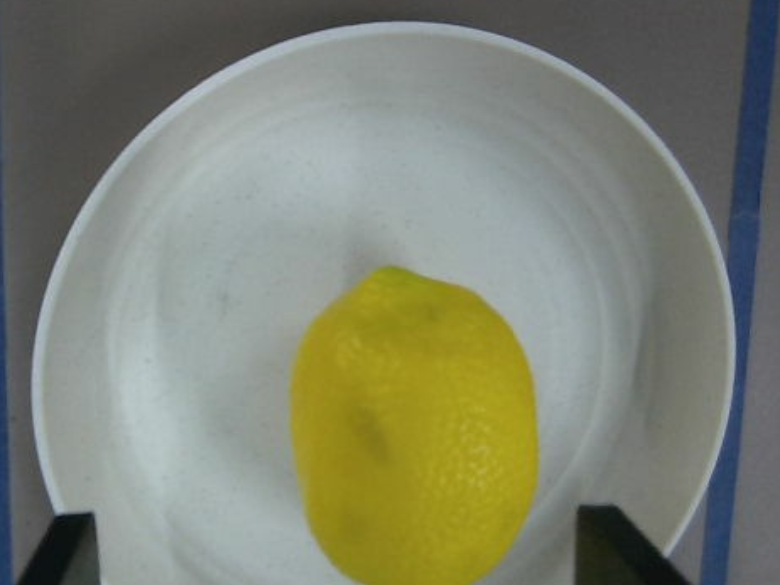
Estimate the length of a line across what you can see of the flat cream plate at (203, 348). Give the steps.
Actual size ≈ 19.4 cm
Opposite edges: (37, 335), (730, 335)
Size in the image = 730 - 37 = 693 px
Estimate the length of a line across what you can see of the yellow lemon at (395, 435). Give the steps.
Actual size ≈ 6.0 cm
Opposite edges: (292, 435), (536, 435)
Size in the image = 536 - 292 = 244 px
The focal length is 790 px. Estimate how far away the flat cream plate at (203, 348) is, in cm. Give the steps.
Depth = focal length · actual size / size in the image = 790 · 19.4 / 693 = 22.1 cm
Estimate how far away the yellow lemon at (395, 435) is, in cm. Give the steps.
Depth = focal length · actual size / size in the image = 790 · 6.0 / 244 = 19.4 cm
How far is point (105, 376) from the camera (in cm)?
22.7
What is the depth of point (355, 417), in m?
0.18
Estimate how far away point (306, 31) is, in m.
0.23
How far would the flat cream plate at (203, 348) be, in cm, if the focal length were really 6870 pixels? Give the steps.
Depth = focal length · actual size / size in the image = 6870 · 19.4 / 693 = 192.3 cm
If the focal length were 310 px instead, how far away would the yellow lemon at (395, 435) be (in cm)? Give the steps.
Depth = focal length · actual size / size in the image = 310 · 6.0 / 244 = 7.6 cm
